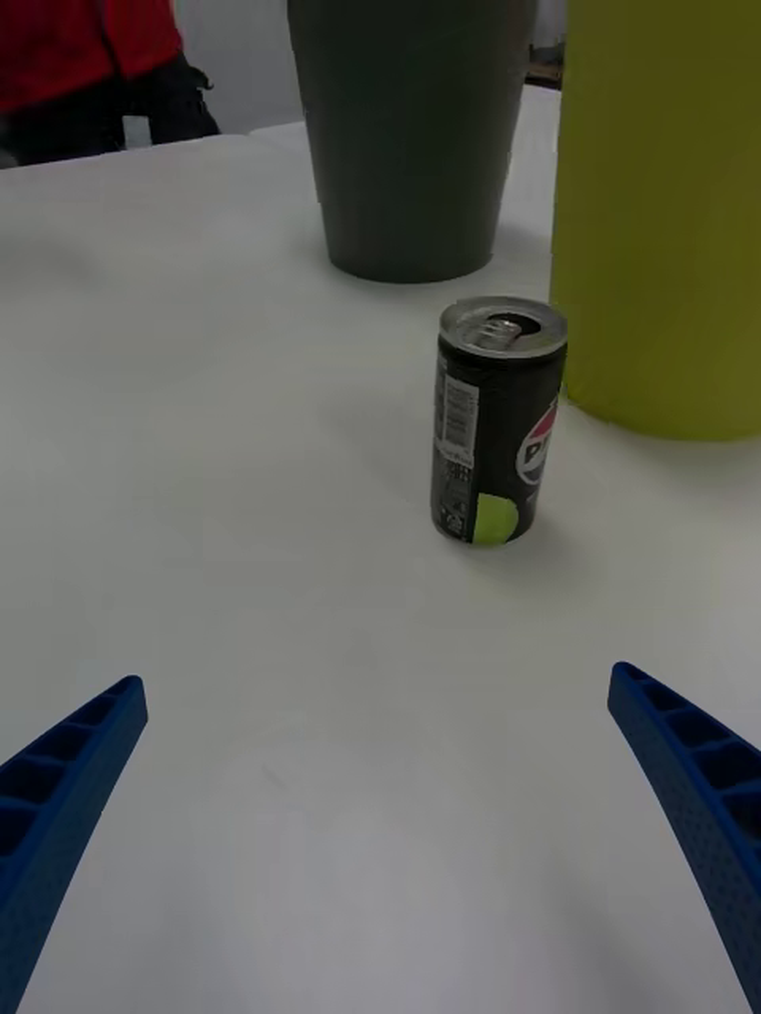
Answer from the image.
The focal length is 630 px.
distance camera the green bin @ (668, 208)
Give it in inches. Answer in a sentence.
The green bin @ (668, 208) has a depth from the camera of 11 inches.

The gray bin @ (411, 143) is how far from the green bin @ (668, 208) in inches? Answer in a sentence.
The vector from the green bin @ (668, 208) to the gray bin @ (411, 143) has a length of 10 inches.

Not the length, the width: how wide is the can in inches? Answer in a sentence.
To fit around the can, the fingers should spread 2 inches.

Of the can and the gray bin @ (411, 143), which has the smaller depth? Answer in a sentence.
Of the can and the gray bin @ (411, 143), nearest the camera position is the can.

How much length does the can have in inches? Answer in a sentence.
Lengthwise, the can comes in at around 4 inches.

